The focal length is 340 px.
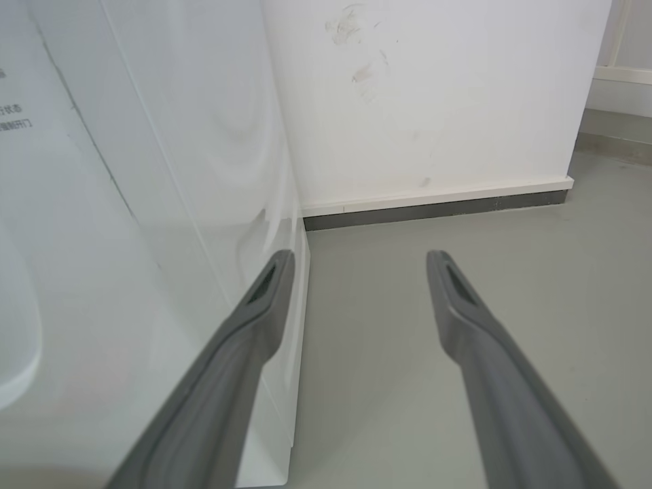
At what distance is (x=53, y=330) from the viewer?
9.15 inches

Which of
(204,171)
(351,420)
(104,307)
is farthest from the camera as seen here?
(351,420)

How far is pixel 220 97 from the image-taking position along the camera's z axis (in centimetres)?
33.2

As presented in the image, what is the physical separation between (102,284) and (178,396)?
0.570ft

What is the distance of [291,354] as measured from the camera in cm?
52.3

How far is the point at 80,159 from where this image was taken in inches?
6.30

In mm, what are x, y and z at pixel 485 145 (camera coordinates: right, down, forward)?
(378, -237, 760)

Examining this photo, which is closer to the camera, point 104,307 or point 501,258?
point 104,307

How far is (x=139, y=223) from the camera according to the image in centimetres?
18.8

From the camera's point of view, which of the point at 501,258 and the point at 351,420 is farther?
the point at 501,258

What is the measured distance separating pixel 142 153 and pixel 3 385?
10.65 inches

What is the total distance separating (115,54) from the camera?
0.582 feet

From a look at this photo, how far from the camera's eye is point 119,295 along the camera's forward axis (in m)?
0.211

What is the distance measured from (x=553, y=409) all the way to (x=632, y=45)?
148.6cm

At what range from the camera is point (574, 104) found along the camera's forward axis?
27.41 inches

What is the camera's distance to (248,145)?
412 mm

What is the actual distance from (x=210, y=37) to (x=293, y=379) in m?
0.439

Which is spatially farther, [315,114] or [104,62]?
[315,114]

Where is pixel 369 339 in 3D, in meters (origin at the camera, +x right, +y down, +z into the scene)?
(0.079, 0.171, 0.606)

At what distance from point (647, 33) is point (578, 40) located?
0.638 meters

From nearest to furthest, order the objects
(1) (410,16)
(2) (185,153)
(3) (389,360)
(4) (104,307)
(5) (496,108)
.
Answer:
(4) (104,307)
(2) (185,153)
(3) (389,360)
(1) (410,16)
(5) (496,108)

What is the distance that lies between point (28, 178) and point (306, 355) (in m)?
0.503

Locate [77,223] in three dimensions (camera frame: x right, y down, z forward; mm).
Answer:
(-127, -11, 181)
